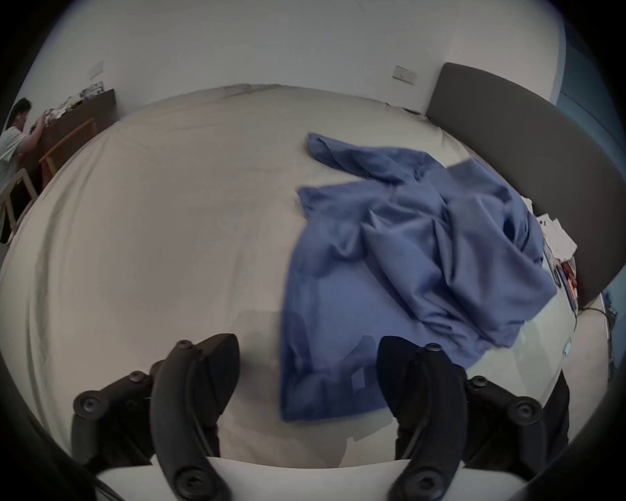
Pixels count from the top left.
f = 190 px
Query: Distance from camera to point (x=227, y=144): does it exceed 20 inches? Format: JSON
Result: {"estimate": false}
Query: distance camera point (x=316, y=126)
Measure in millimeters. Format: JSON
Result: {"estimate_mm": 363}
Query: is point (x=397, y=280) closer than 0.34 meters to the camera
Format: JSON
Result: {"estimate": true}
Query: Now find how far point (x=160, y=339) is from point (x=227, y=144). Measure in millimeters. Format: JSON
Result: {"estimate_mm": 293}
